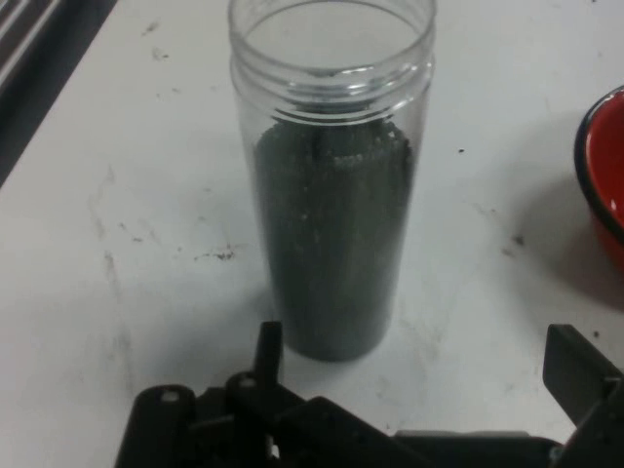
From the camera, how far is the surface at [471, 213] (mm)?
350

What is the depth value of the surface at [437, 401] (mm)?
281

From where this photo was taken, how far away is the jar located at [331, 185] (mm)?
190

